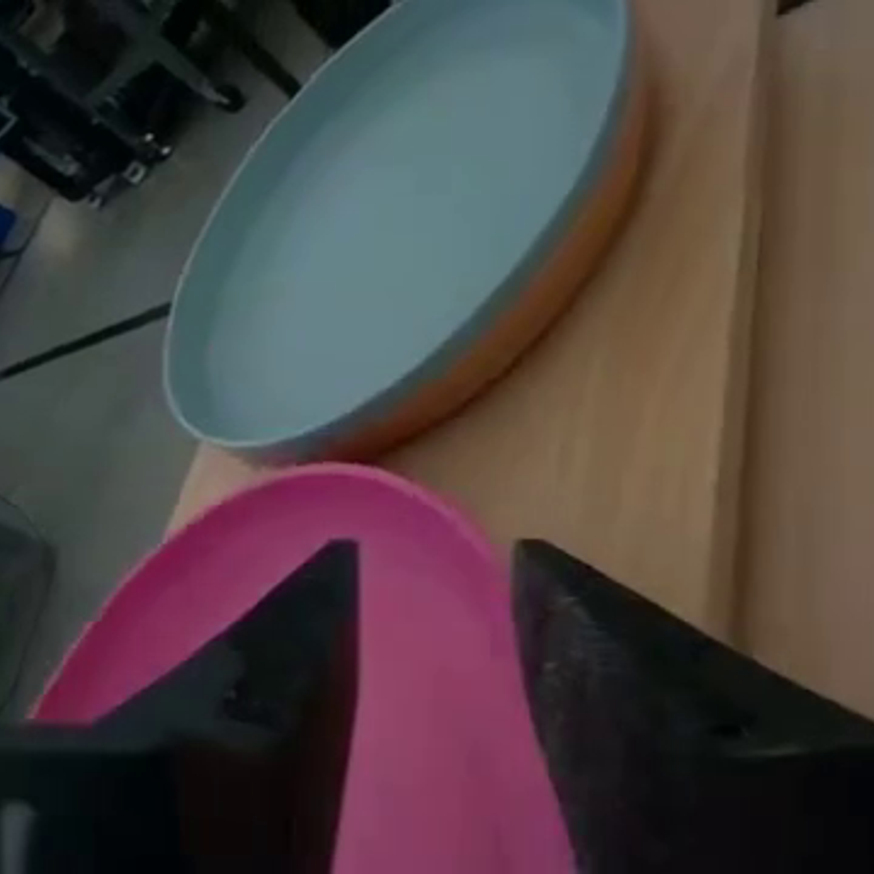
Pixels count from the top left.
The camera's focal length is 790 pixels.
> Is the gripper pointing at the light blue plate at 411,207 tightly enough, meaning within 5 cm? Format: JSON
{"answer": true}
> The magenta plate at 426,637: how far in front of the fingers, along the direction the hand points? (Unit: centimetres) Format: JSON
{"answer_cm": 5.3}
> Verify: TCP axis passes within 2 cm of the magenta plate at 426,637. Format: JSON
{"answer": false}
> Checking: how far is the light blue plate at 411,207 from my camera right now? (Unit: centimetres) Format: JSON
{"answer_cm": 26.5}
